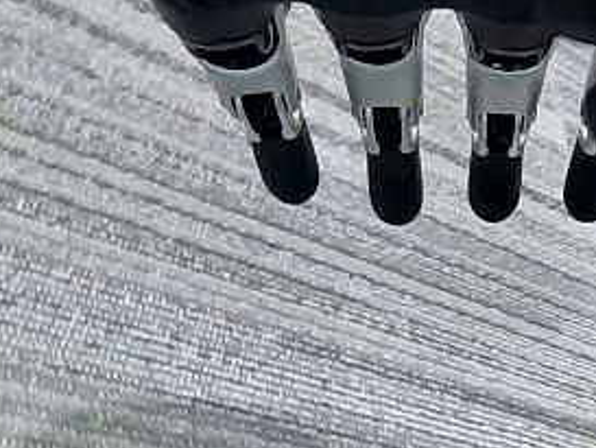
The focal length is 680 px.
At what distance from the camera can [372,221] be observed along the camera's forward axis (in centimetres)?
34.4

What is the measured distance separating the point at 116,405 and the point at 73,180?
0.096 m

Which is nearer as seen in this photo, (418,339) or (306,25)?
(418,339)

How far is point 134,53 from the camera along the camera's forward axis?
0.351 m

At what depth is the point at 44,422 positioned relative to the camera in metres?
0.230

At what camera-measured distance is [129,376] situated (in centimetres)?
25.0

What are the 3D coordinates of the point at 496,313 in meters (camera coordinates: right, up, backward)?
(0.101, -0.045, -0.339)

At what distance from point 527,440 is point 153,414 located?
166 mm

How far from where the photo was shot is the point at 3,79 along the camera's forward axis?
12.31 inches

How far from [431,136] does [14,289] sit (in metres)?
0.241

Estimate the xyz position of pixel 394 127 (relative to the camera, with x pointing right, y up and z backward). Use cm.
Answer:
(2.2, 2.2, -16.2)

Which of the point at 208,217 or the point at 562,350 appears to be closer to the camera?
the point at 208,217

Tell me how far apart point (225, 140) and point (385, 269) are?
0.093 meters

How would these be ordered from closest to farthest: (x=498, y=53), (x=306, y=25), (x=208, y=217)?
(x=498, y=53), (x=208, y=217), (x=306, y=25)

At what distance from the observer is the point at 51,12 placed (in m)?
0.346

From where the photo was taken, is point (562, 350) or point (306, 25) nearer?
point (562, 350)

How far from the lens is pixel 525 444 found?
0.292 metres

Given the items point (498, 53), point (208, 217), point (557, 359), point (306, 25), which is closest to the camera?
point (498, 53)

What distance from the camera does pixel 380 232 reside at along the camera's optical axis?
1.122 ft

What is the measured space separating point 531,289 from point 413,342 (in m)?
0.094

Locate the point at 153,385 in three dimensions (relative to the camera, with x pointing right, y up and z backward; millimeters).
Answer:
(-50, -58, -250)

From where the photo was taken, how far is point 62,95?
0.319m

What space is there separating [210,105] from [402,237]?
10.8cm
